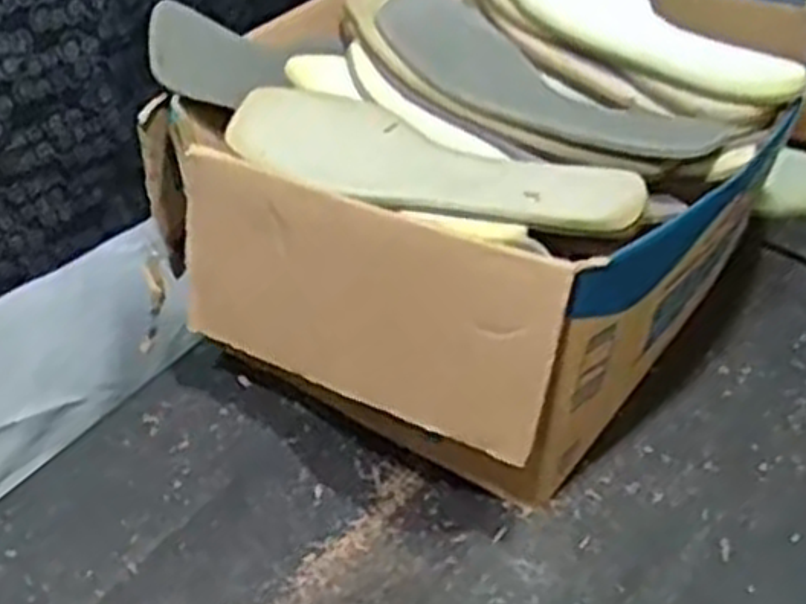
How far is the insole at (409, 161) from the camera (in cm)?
59.5
